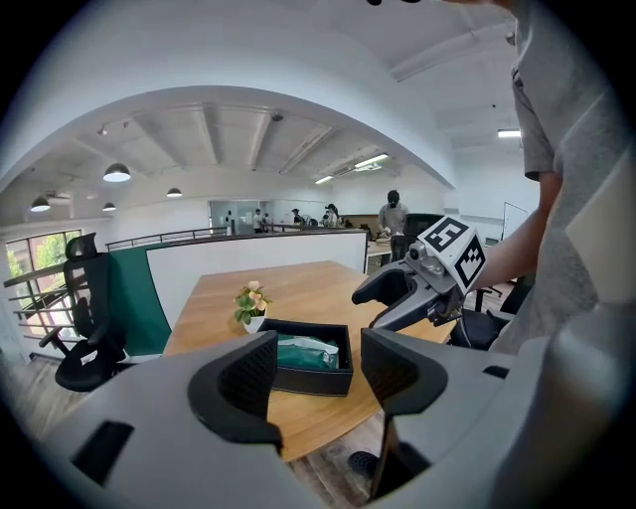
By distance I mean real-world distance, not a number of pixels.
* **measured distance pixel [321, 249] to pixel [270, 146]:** 15.4ft.
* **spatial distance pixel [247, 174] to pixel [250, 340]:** 21.6ft.
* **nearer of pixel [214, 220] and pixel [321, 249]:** Pixel [321, 249].
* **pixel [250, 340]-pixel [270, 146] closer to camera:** Pixel [250, 340].
